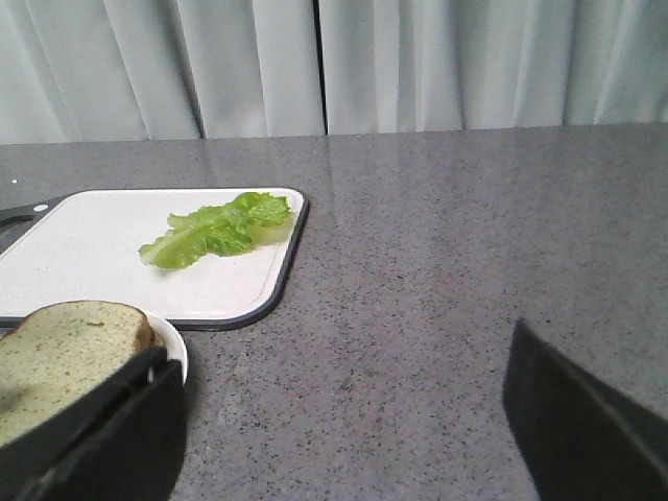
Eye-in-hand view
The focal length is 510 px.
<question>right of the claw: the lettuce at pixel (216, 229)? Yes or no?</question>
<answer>no</answer>
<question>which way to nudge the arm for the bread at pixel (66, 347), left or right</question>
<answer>left</answer>
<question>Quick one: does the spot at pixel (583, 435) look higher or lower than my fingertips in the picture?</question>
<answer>lower</answer>
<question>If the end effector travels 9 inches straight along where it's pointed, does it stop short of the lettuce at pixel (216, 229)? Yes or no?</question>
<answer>yes</answer>
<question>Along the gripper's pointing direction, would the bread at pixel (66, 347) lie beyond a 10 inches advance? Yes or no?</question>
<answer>no</answer>
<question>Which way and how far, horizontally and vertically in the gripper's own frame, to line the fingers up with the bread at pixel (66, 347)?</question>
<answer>7.5 inches to the left, 5.0 inches down</answer>
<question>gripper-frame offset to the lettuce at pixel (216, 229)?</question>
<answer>4.8 inches to the left, 4.1 inches down, 15.5 inches forward</answer>
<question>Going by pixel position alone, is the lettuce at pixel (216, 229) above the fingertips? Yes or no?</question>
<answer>yes</answer>
